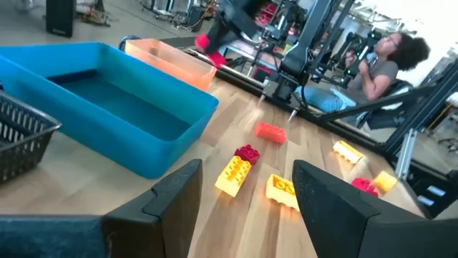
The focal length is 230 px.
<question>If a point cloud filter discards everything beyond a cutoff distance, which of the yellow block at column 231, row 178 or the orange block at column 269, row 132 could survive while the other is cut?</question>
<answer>the yellow block</answer>
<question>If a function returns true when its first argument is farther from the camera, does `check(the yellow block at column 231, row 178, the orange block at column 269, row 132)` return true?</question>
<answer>no</answer>
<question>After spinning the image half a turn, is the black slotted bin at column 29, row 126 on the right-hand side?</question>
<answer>yes</answer>
